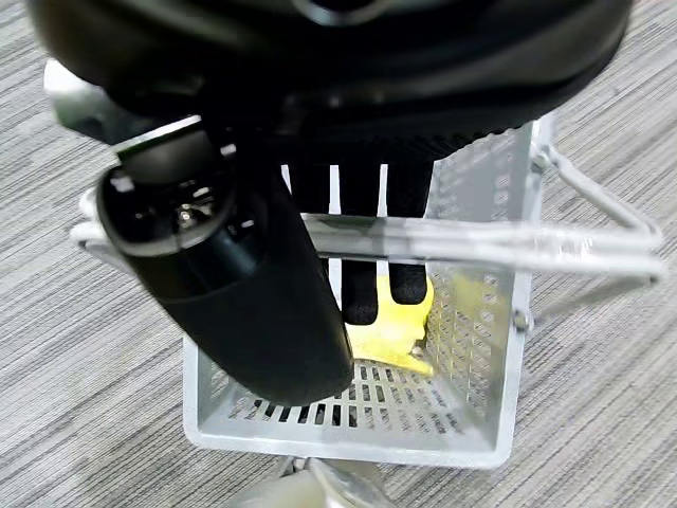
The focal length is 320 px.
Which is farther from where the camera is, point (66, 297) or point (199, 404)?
point (66, 297)

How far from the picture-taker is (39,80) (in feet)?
2.85

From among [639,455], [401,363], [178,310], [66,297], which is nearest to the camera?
[178,310]

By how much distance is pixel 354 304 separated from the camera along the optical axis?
14.1 cm

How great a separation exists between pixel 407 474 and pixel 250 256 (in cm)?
61.4

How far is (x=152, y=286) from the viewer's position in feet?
0.20

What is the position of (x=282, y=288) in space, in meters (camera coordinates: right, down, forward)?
(-0.012, 0.005, 0.070)

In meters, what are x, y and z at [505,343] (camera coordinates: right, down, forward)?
(0.140, 0.065, 0.265)

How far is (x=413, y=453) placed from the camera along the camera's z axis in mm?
275

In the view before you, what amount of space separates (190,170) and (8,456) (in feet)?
2.84

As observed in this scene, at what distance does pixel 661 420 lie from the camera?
544 millimetres

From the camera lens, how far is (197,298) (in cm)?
6.3

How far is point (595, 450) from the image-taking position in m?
0.54

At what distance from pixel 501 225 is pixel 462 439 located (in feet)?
0.74

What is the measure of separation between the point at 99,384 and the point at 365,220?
0.72 meters

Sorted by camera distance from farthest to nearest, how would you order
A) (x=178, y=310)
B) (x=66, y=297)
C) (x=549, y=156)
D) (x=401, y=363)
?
1. (x=66, y=297)
2. (x=401, y=363)
3. (x=549, y=156)
4. (x=178, y=310)

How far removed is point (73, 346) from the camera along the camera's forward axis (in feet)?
2.09

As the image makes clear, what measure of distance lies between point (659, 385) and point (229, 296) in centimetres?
80.7

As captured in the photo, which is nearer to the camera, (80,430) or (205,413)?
(205,413)

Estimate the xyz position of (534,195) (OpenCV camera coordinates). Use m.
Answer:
(0.156, -0.055, 0.252)

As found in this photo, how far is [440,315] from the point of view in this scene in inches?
15.00

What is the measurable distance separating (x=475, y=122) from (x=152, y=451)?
0.72 meters
